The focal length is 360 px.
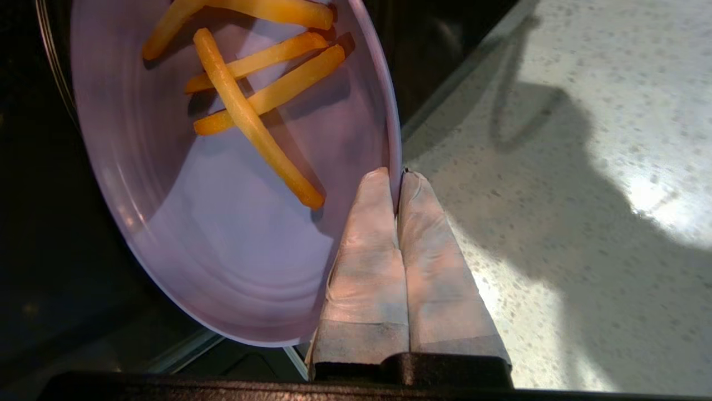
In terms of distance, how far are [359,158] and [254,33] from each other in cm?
7.5

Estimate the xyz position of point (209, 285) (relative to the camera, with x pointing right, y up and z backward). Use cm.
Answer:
(-7.4, -4.3, -17.7)

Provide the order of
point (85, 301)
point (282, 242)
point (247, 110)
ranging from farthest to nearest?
point (85, 301) > point (282, 242) > point (247, 110)

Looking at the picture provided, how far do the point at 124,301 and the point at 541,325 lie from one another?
0.914 ft

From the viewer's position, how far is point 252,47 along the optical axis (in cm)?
16.1

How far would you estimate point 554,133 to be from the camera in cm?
18.1

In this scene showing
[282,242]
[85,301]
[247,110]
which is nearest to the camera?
[247,110]

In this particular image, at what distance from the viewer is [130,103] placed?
0.184m

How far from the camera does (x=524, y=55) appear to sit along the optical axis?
0.584 feet

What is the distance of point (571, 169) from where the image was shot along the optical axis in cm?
18.2

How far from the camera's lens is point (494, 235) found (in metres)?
0.209

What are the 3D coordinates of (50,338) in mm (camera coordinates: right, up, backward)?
(-194, -87, -223)

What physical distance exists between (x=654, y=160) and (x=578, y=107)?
0.042 metres

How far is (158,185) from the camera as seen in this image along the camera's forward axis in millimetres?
193

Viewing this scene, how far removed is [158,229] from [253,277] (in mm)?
59

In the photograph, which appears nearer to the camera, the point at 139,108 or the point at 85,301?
the point at 139,108

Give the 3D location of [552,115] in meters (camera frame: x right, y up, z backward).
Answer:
(0.098, 0.042, -0.179)

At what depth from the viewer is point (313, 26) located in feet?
0.467

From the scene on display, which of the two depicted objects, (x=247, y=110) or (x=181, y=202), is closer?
(x=247, y=110)

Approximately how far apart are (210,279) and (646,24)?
0.232m

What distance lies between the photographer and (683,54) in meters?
0.151

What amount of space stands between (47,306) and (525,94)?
1.030ft

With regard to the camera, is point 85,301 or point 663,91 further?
point 85,301
